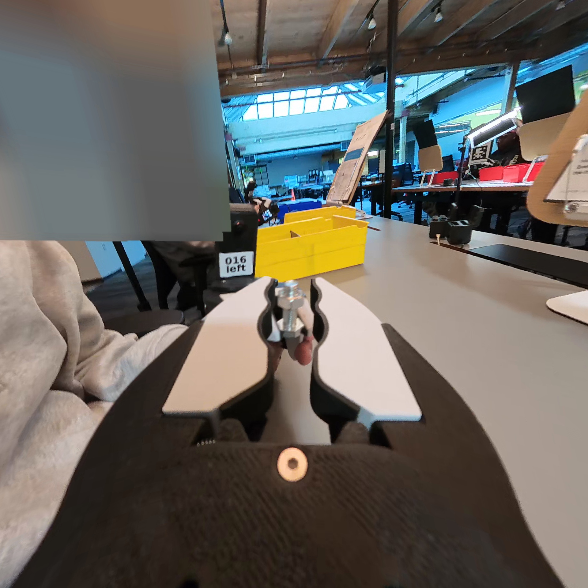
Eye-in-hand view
When you look at this picture and think about how far things are from the camera, which would you say is nearer, the bolt at (288,315) or pixel (477,199)?
Answer: The bolt at (288,315).
Depth estimate for pixel (356,331), please.
Answer: 9.2 cm.
Which object, pixel (378,341) or pixel (552,200), has more distance to the camera?
Answer: Pixel (552,200).
Roughly how far is pixel (477,199) from pixel (392,236) in the actual scene?
Answer: 170.5 cm.
